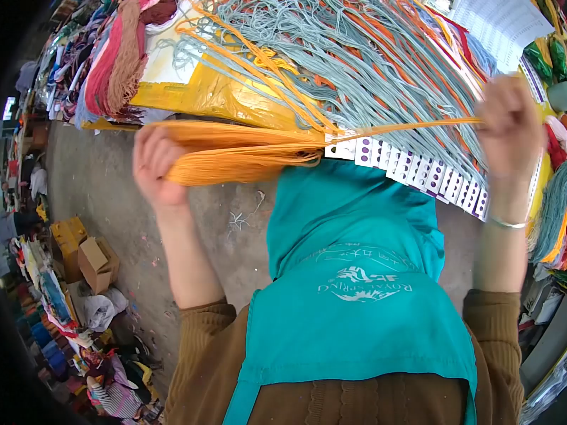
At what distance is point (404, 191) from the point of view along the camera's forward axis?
44.4 cm

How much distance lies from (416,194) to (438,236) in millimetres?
112

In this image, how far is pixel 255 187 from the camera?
1.066 m

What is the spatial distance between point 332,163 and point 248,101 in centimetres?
23.6

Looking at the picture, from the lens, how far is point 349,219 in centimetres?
42.6

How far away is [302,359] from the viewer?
0.157 m

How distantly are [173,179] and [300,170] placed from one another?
291 millimetres

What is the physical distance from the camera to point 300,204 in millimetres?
484

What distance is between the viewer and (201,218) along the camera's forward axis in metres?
1.186

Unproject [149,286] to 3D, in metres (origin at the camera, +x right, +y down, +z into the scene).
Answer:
(-1.094, 0.587, 1.439)

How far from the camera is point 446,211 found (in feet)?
2.848

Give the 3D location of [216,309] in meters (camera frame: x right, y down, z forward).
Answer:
(-0.118, 0.163, 0.332)

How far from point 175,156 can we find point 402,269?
0.334 metres

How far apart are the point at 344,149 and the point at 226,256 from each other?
1.021 m

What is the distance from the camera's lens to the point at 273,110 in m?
0.335

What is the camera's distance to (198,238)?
32.4 centimetres

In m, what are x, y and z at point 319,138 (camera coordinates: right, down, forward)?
(0.054, -0.116, 0.322)
